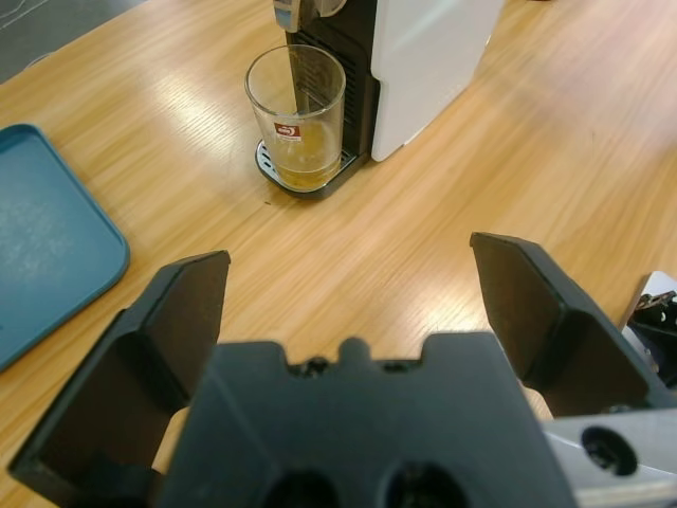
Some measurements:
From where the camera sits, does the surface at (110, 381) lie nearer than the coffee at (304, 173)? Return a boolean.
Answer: true
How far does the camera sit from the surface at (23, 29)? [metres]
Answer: It's 1.517 metres away.
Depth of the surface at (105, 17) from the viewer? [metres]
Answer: I'd estimate 1.547 metres.
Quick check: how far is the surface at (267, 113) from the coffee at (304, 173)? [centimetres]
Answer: About 6.2 centimetres apart.
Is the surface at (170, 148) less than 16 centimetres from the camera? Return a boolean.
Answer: false
